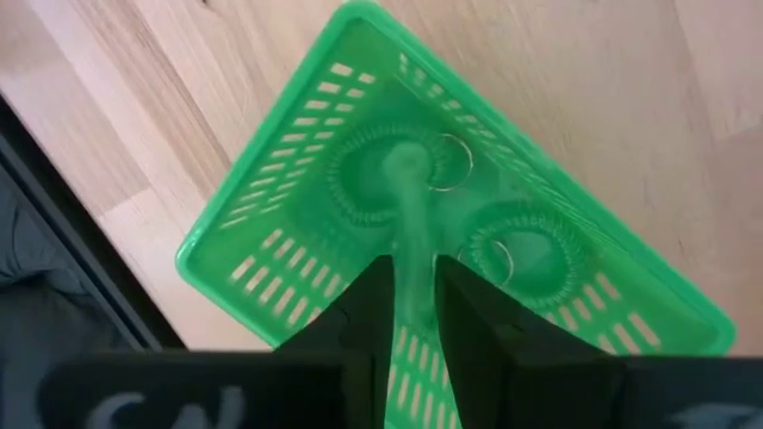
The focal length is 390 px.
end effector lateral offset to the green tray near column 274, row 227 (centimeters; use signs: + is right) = -5.6
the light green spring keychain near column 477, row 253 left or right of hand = right
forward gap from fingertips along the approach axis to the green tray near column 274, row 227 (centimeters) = 5.7
